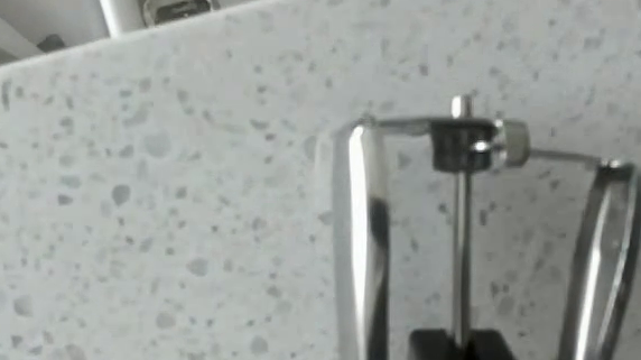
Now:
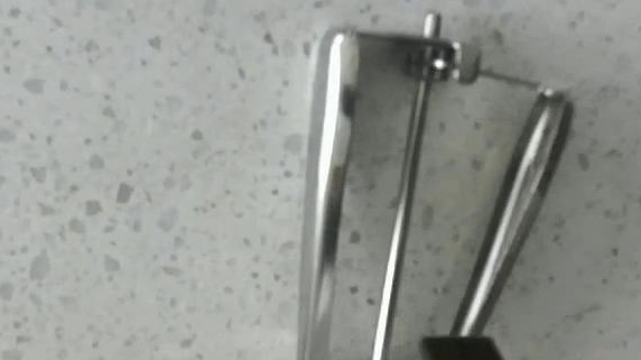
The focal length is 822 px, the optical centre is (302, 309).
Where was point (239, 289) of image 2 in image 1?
out of view
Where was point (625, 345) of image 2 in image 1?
out of view
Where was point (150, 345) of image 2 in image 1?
out of view
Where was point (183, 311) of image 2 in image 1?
out of view
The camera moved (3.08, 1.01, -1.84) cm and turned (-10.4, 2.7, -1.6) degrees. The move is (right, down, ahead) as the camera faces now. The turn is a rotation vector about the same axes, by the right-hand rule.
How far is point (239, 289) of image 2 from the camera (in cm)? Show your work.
Match in image 1: out of view, so can't triangulate
Depth by eye ≈ 20.9 cm
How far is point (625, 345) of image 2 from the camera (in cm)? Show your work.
Match in image 1: out of view, so can't triangulate
Depth by eye ≈ 23.5 cm
